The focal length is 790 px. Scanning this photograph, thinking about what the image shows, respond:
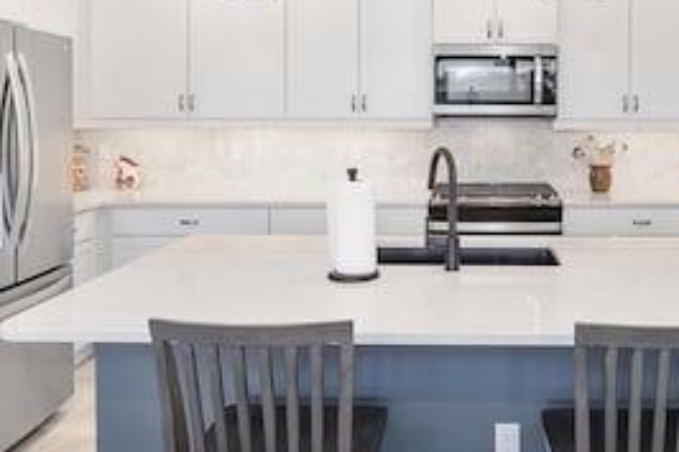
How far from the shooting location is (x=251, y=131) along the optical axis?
5.26 metres

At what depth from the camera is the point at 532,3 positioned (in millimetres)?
4416

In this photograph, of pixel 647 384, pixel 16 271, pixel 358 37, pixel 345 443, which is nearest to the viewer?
pixel 345 443

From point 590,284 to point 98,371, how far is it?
4.85ft

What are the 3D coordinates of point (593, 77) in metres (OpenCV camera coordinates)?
(1.53, -0.89, 4.48)

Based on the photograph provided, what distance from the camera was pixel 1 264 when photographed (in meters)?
3.47

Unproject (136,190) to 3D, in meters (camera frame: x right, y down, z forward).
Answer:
(-1.26, -0.26, 5.35)

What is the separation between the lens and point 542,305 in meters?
2.09

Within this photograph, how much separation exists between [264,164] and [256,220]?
631mm

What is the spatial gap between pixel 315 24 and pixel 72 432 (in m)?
2.50

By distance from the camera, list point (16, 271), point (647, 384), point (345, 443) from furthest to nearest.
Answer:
point (16, 271), point (647, 384), point (345, 443)

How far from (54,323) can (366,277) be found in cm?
84

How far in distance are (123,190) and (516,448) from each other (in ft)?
11.8

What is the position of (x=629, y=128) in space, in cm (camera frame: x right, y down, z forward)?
(176, -58, 452)

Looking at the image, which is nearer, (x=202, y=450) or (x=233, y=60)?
(x=202, y=450)

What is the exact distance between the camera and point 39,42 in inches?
143

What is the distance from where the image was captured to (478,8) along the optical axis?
4477mm

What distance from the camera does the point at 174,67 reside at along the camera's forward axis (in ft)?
16.3

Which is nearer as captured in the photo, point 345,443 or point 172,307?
point 345,443

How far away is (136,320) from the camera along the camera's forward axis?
6.80ft

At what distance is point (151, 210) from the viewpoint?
485cm

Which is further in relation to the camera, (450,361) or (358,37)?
(358,37)

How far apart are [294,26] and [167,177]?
1360 millimetres
